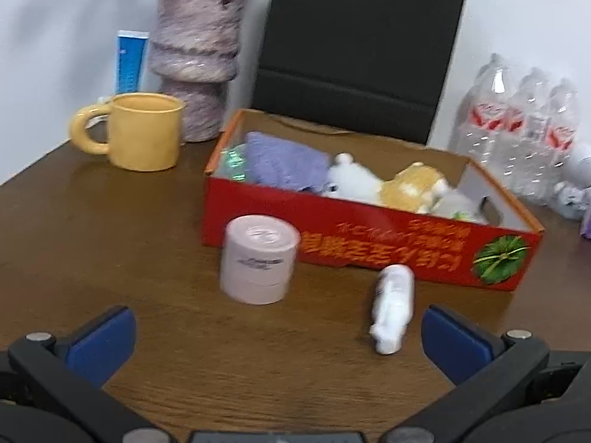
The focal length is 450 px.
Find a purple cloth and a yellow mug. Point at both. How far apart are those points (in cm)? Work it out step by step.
Purple cloth: at (284, 164), depth: about 44.9 cm
Yellow mug: at (144, 123), depth: about 50.9 cm
Difference in the image plane: about 17.3 cm
Depth difference = 50.9 - 44.9 = 6.0 cm
Total distance = sqrt(difference in the image plane^2 + depth difference^2) = sqrt(17.3^2 + 6.0^2) = 18.3 cm
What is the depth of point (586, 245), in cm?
58.1
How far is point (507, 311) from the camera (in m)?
0.391
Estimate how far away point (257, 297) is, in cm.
34.5
